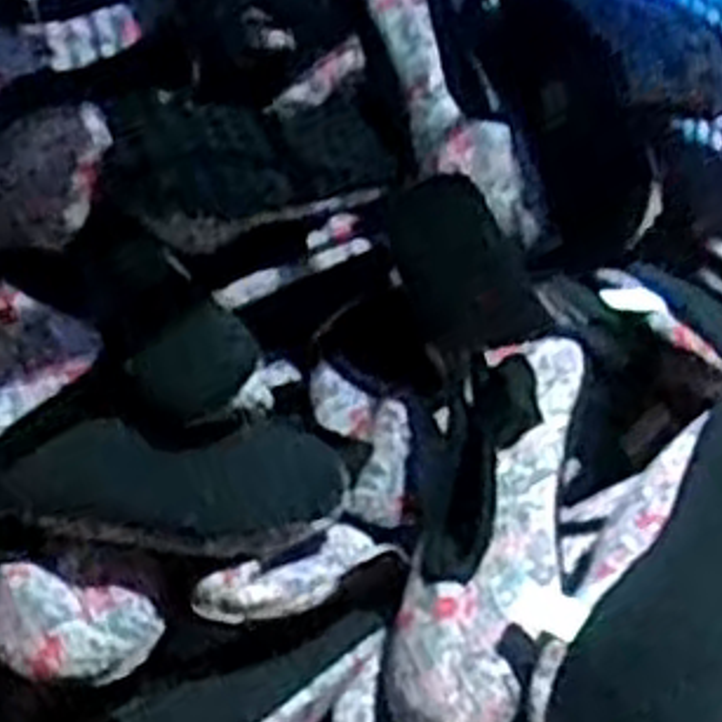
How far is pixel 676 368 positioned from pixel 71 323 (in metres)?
0.366

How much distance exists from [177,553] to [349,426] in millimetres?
127

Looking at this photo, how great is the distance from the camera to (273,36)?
3.344ft

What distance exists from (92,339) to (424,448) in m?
0.194

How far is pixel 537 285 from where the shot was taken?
971 millimetres

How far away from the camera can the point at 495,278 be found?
0.885 meters

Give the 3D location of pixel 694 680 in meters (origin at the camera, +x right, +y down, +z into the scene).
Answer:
(0.167, 0.160, 0.697)

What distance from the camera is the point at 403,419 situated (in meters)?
0.803

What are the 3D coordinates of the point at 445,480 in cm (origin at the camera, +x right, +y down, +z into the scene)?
(4.7, 6.6, 79.4)

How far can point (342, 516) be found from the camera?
797 mm

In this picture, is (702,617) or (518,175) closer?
(702,617)

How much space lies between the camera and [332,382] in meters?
0.884

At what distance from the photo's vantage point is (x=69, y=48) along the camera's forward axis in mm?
947

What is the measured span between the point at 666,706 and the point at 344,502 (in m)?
0.220

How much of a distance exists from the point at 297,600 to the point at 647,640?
7.19 inches

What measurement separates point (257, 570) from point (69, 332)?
0.178 m

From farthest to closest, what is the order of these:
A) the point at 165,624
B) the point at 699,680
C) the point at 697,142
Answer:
the point at 697,142, the point at 165,624, the point at 699,680

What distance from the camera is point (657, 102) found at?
978mm

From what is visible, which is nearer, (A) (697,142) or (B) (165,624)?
(B) (165,624)

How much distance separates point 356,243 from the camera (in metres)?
0.949

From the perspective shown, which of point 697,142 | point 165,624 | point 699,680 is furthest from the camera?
point 697,142

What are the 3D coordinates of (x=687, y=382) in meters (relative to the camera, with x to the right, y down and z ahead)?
(0.204, 0.013, 0.890)
